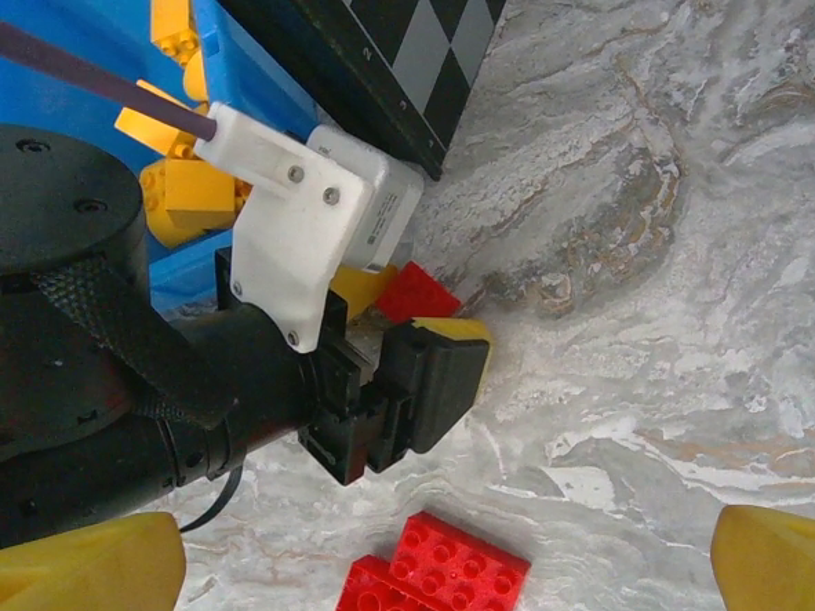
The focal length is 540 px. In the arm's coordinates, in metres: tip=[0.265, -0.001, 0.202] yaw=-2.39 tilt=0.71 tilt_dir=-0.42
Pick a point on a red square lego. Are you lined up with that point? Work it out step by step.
Red square lego: at (448, 564)
Spot straight below the gripper: (570, 473)
Error right in the image ≈ -0.059 m
Error up in the image ≈ -0.042 m
Image right, in the arm's axes = (cos(yaw), sin(yaw)) = (cos(-2.39), sin(-2.39)) = (-0.731, -0.683)
Image up, in the arm's axes = (-sin(yaw), cos(yaw)) = (0.683, -0.731)
Move = error right * image right + error up * image up = -0.059 * (-0.731, -0.683) + (-0.042) * (0.683, -0.731) = (0.014, 0.071) m
New position = tip + move = (0.265, -0.001) + (0.014, 0.071) = (0.279, 0.070) m
Distance to move = sqrt(0.014^2 + 0.071^2) = 0.072 m
Lined up (within 0.02 m)? 0.072 >= 0.02, so no
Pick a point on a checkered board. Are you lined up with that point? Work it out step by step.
Checkered board: at (430, 42)
Spot straight below the gripper: (570, 473)
Error right in the image ≈ -0.045 m
Error up in the image ≈ 0.207 m
Image right, in the arm's axes = (cos(yaw), sin(yaw)) = (cos(-2.39), sin(-2.39)) = (-0.731, -0.683)
Image up, in the arm's axes = (-sin(yaw), cos(yaw)) = (0.683, -0.731)
Move = error right * image right + error up * image up = -0.045 * (-0.731, -0.683) + 0.207 * (0.683, -0.731) = (0.174, -0.121) m
New position = tip + move = (0.265, -0.001) + (0.174, -0.121) = (0.439, -0.122) m
Distance to move = sqrt(0.174^2 + (-0.121)^2) = 0.212 m
Lined up (within 0.02 m)? 0.212 >= 0.02, so no
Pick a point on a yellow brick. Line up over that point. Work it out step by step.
Yellow brick: at (200, 192)
Spot straight below the gripper: (570, 473)
Error right in the image ≈ -0.198 m
Error up in the image ≈ 0.165 m
Image right, in the arm's axes = (cos(yaw), sin(yaw)) = (cos(-2.39), sin(-2.39)) = (-0.731, -0.683)
Image up, in the arm's axes = (-sin(yaw), cos(yaw)) = (0.683, -0.731)
Move = error right * image right + error up * image up = -0.198 * (-0.731, -0.683) + 0.165 * (0.683, -0.731) = (0.257, 0.015) m
New position = tip + move = (0.265, -0.001) + (0.257, 0.015) = (0.522, 0.014) m
Distance to move = sqrt(0.257^2 + 0.015^2) = 0.257 m
Already lined up (within 0.02 m)? 0.257 >= 0.02, so no
